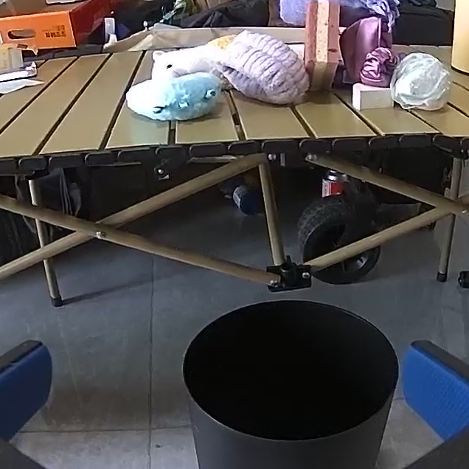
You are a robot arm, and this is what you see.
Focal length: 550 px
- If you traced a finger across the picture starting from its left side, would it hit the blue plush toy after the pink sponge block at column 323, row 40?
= no
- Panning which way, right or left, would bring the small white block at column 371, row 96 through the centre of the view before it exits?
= right
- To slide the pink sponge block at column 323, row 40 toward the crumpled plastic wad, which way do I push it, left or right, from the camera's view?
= right
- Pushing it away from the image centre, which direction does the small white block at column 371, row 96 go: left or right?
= right
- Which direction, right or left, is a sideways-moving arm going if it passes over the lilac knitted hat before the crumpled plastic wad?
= right
